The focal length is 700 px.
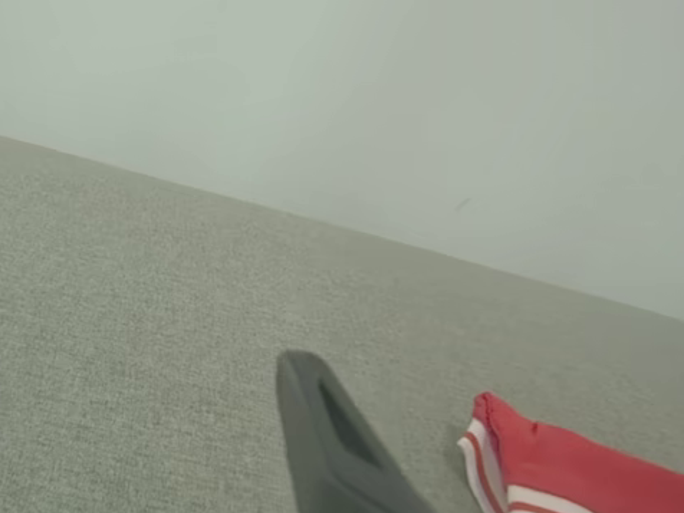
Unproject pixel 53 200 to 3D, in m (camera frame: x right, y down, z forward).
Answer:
(-0.158, -0.035, 0.375)

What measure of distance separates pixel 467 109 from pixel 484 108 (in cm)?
1.5

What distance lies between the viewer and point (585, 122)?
2.336 feet

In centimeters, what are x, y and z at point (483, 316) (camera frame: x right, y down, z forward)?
(7.8, 3.6, 44.0)

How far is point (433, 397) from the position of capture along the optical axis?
0.333 meters

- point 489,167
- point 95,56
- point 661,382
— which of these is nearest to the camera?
point 661,382

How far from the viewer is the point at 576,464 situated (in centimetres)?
29.1

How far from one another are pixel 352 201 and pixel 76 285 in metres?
0.423

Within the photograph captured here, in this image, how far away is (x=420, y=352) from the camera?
0.367 m

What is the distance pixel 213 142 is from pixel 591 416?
40.4 centimetres

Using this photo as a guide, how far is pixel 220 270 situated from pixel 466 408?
0.442 ft

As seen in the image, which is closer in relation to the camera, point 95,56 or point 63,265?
point 63,265

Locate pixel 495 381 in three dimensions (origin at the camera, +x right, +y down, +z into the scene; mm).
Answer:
(72, 62, 368)

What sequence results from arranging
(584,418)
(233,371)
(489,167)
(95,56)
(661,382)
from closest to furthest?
(233,371) < (584,418) < (661,382) < (95,56) < (489,167)

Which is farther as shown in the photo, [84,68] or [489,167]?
[489,167]

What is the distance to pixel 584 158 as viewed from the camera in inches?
28.63

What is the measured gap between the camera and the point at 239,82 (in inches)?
24.97

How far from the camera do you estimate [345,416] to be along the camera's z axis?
93 mm

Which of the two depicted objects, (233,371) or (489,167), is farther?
(489,167)

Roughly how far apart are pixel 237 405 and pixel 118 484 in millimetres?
67

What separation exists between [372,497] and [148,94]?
0.593 meters

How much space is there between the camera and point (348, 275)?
16.65 inches

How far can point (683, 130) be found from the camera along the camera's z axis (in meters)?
0.733
